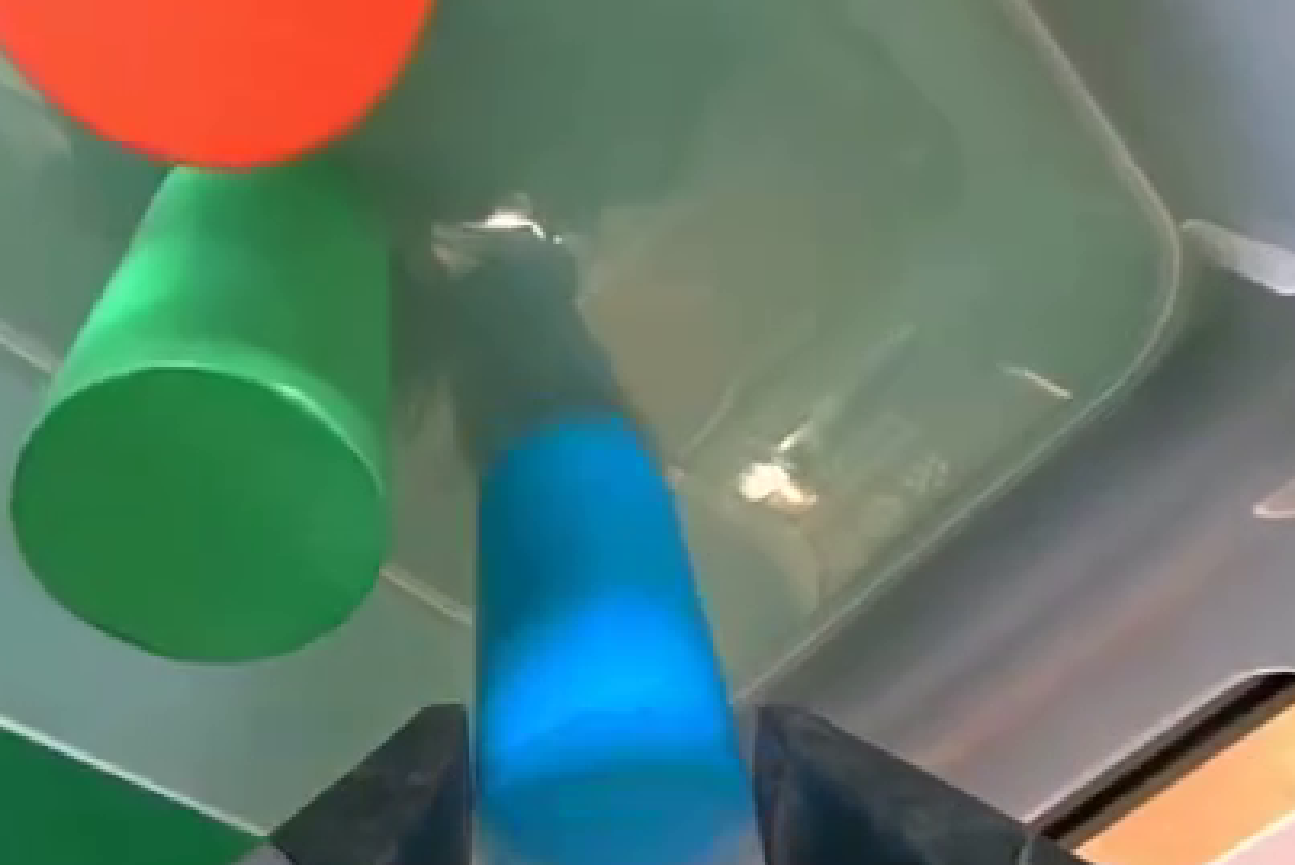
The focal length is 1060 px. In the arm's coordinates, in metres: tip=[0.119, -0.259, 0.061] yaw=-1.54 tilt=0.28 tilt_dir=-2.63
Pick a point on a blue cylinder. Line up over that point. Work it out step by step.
Blue cylinder: pixel (586, 683)
Going straight down, the gripper lands at: (633, 750)
Error right in the picture ≈ -0.005 m
Error up in the picture ≈ 0.008 m
Picture right, in the arm's axes = (cos(yaw), sin(yaw)) = (cos(-1.54), sin(-1.54)) = (0.031, -1.000)
Picture up, in the arm's axes = (-sin(yaw), cos(yaw)) = (1.000, 0.031)
Move = error right × picture right + error up × picture up = -0.005 × (0.031, -1.000) + 0.008 × (1.000, 0.031) = (0.008, 0.005) m
Goal = tip + move = (0.119, -0.259) + (0.008, 0.005) = (0.127, -0.254) m
Distance to move = √(0.008² + 0.005²) = 0.009 m
Lined up to begin with (within 0.02 m)? 0.009 < 0.02, so yes
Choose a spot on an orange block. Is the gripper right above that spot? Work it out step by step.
Orange block: pixel (216, 62)
Going straight down, the gripper lands at: (633, 750)
Error right in the picture ≈ -0.031 m
Error up in the picture ≈ 0.065 m
Picture right, in the arm's axes = (cos(yaw), sin(yaw)) = (cos(-1.54), sin(-1.54)) = (0.031, -1.000)
Picture up, in the arm's axes = (-sin(yaw), cos(yaw)) = (1.000, 0.031)
Move = error right × picture right + error up × picture up = -0.031 × (0.031, -1.000) + 0.065 × (1.000, 0.031) = (0.064, 0.033) m
Goal = tip + move = (0.119, -0.259) + (0.064, 0.033) = (0.183, -0.226) m
Distance to move = √(0.064² + 0.033²) = 0.072 m
Lined up (within 0.02 m)? 0.072 ≥ 0.02, so no
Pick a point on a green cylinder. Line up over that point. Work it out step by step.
Green cylinder: pixel (216, 422)
Going straight down, the gripper lands at: (633, 750)
Error right in the picture ≈ -0.036 m
Error up in the picture ≈ 0.038 m
Picture right, in the arm's axes = (cos(yaw), sin(yaw)) = (cos(-1.54), sin(-1.54)) = (0.031, -1.000)
Picture up, in the arm's axes = (-sin(yaw), cos(yaw)) = (1.000, 0.031)
Move = error right × picture right + error up × picture up = -0.036 × (0.031, -1.000) + 0.038 × (1.000, 0.031) = (0.037, 0.037) m
Goal = tip + move = (0.119, -0.259) + (0.037, 0.037) = (0.156, -0.222) m
Distance to move = √(0.037² + 0.037²) = 0.052 m
Lined up to begin with (within 0.02 m)? 0.052 ≥ 0.02, so no
